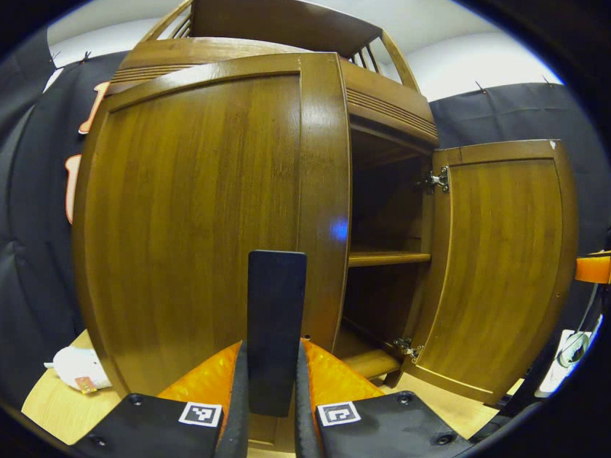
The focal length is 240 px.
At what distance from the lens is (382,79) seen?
0.328 meters

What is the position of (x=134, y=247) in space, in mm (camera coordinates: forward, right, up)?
(165, -151, -18)

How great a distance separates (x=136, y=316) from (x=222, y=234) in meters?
0.137

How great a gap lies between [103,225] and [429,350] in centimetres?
57.6

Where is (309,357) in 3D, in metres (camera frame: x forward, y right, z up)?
(0.110, 0.005, -0.080)

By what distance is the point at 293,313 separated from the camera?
110 mm

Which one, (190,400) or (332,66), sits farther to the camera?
(332,66)

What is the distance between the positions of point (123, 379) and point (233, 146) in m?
0.344

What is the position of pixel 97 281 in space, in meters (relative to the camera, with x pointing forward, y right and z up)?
(0.166, -0.215, -0.063)

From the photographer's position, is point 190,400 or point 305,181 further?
point 305,181

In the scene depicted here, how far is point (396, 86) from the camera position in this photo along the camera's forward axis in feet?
1.117

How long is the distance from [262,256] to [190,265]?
89 millimetres

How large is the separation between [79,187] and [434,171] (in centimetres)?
54.5

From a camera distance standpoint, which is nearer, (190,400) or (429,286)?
(190,400)

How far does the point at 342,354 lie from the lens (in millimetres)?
474

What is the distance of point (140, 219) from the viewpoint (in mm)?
165

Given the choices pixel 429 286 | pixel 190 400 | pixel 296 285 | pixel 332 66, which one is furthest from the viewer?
pixel 429 286

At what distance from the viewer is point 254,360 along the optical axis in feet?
0.351

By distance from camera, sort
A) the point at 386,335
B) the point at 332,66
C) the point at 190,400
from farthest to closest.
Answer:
the point at 386,335 > the point at 332,66 > the point at 190,400

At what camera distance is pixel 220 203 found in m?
0.164

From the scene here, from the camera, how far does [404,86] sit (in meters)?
0.348

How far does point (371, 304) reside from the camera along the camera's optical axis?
21.79 inches

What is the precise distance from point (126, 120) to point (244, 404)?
0.921 ft
